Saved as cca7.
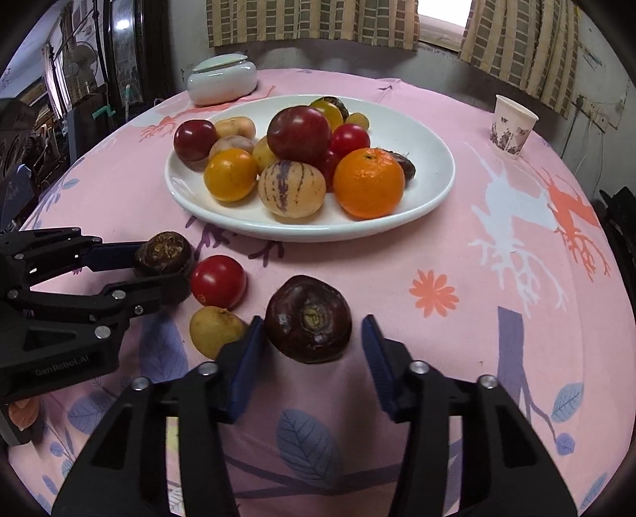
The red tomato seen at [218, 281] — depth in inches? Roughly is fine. 5in
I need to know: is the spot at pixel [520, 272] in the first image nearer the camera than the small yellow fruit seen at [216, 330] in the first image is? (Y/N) N
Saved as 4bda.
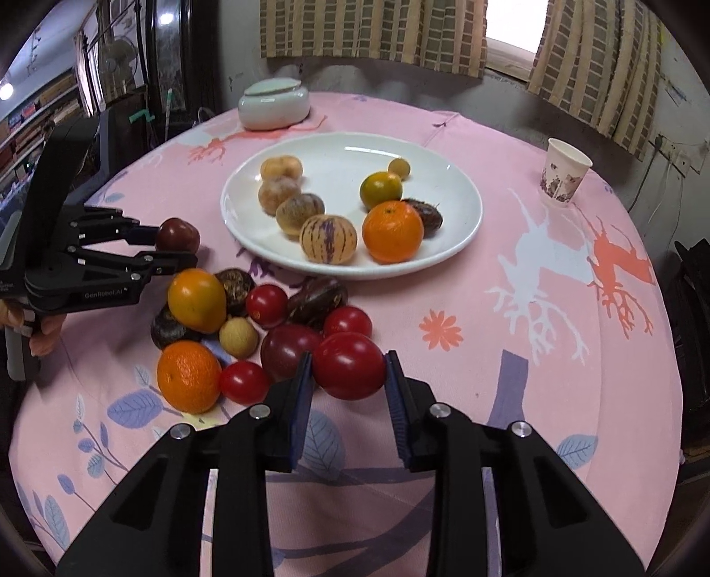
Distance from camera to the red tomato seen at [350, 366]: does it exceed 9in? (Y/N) N
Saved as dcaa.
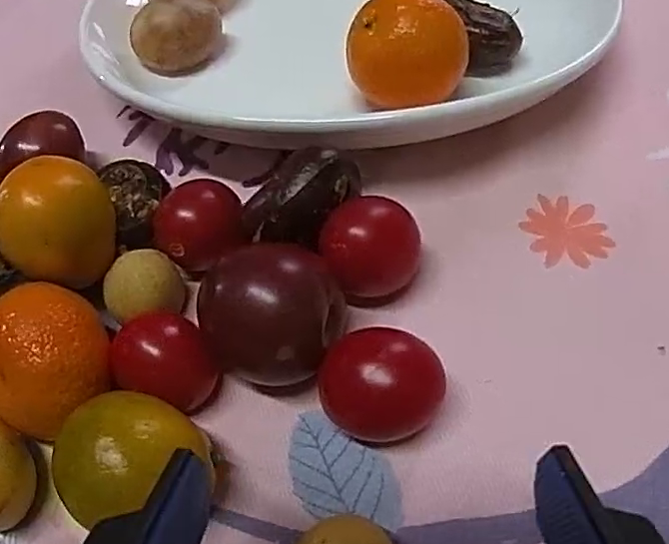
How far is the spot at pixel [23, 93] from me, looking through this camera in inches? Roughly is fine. 11in
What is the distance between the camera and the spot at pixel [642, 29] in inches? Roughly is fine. 11in
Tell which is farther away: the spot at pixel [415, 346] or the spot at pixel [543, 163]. the spot at pixel [543, 163]
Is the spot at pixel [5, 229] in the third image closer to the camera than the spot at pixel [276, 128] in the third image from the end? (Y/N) N
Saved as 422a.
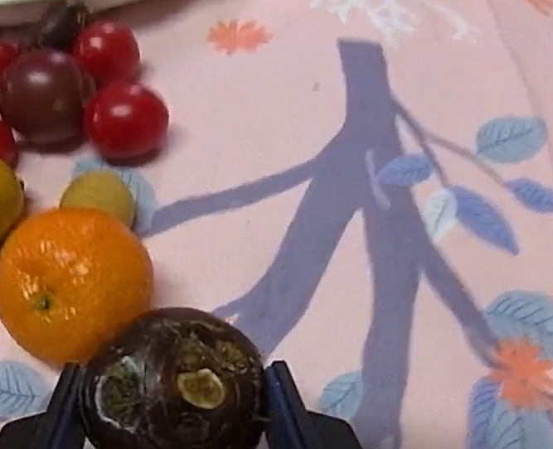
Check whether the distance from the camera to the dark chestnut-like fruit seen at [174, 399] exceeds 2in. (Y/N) Y
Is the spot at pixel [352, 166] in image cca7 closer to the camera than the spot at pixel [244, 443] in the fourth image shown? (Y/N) N
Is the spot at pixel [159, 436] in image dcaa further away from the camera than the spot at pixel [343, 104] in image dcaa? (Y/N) N
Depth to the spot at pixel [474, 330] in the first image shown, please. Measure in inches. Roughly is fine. 5in
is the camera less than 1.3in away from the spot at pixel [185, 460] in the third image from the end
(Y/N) N
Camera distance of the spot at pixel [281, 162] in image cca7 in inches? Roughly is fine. 5in
